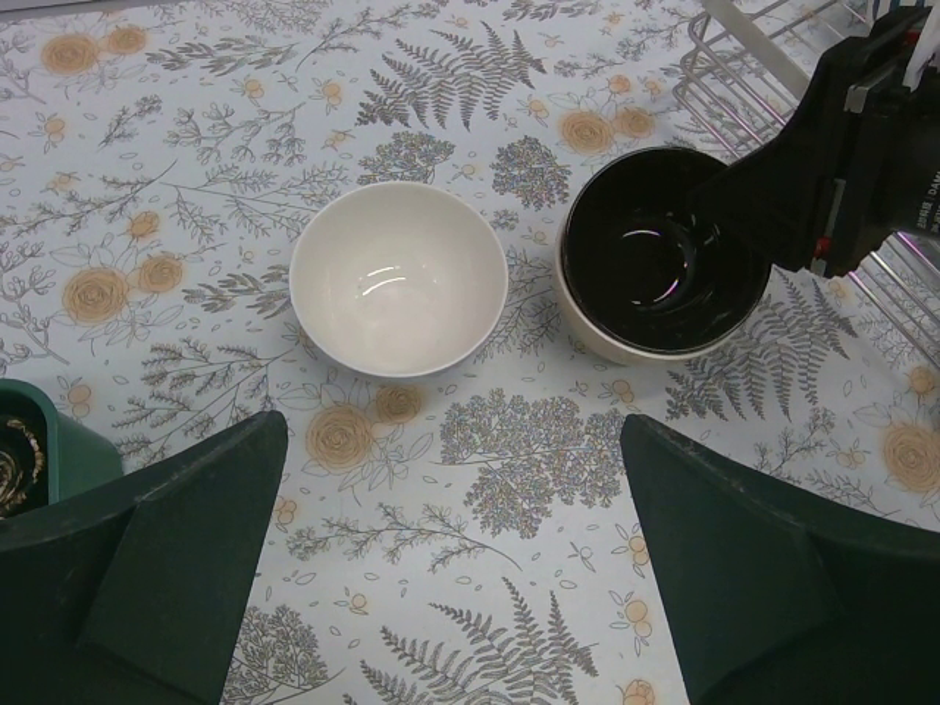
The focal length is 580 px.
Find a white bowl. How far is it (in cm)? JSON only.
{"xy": [400, 275], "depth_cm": 35.7}
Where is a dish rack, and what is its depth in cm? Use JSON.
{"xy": [732, 91], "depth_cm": 45.5}
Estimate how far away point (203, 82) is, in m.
0.421
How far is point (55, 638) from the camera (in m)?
0.066
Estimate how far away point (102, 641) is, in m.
0.074
